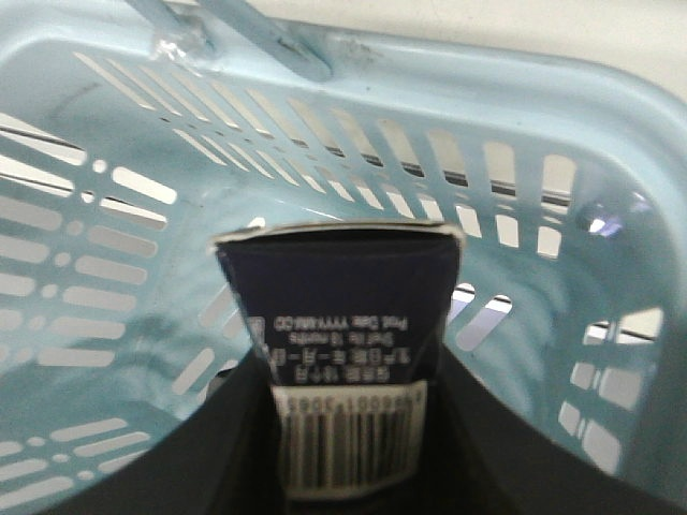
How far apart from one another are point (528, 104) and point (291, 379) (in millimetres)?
90

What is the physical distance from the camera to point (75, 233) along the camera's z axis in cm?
28.9

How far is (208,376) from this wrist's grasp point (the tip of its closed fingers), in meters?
0.205

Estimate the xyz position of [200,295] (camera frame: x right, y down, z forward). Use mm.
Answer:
(-83, 32, 311)

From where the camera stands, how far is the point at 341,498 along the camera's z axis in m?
0.089

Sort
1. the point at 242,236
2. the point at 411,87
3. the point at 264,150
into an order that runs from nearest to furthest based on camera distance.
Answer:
the point at 242,236 → the point at 411,87 → the point at 264,150

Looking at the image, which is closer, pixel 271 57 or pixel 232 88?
pixel 271 57

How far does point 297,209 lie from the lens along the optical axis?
1.008 ft

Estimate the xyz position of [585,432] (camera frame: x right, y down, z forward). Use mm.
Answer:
(76, 60, 167)

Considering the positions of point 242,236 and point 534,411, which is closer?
point 242,236

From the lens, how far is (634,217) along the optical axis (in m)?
0.131

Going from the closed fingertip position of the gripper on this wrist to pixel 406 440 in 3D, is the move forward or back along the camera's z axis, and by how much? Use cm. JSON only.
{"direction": "back", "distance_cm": 3.4}

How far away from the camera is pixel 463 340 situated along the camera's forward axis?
269 mm

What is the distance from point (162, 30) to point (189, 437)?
5.42 inches

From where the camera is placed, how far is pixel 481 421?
81 mm

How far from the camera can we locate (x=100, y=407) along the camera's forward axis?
0.960 ft

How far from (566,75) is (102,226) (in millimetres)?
261

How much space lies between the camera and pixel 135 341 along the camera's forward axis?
31.5 centimetres

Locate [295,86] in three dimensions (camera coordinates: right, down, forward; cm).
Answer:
(-1.4, -4.5, 15.6)

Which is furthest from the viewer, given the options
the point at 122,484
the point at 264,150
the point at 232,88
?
the point at 264,150

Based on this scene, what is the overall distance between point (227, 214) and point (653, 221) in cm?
23.4

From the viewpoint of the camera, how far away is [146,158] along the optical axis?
0.301 m

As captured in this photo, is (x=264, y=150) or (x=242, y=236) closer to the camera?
(x=242, y=236)

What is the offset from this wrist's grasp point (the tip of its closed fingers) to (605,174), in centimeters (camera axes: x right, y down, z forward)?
(6.5, -4.6, 1.2)

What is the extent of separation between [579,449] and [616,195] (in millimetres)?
88

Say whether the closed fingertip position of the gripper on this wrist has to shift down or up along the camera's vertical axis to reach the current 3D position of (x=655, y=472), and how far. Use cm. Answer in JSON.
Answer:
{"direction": "down", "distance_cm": 1.9}

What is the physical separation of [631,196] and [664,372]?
4.2cm
